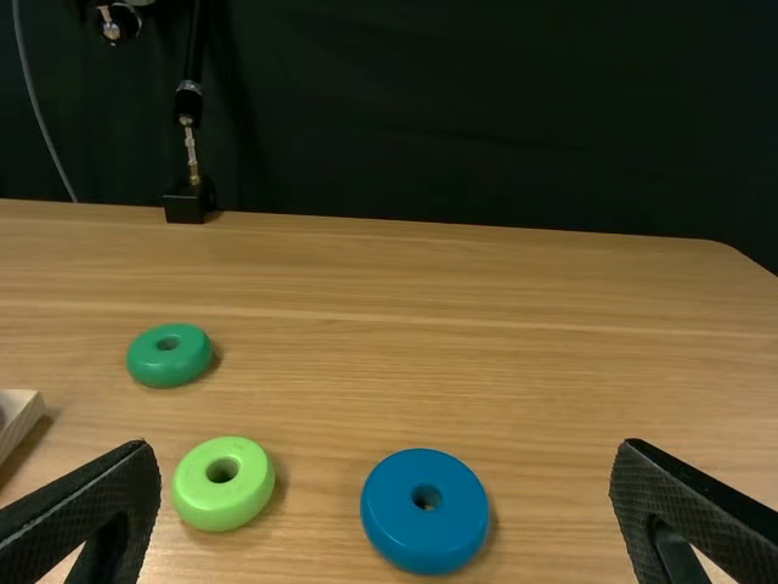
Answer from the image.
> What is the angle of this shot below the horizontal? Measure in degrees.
About 31°.
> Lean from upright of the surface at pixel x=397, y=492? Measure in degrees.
About 90°.
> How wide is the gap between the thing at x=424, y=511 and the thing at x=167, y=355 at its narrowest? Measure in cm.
About 15.1 centimeters.
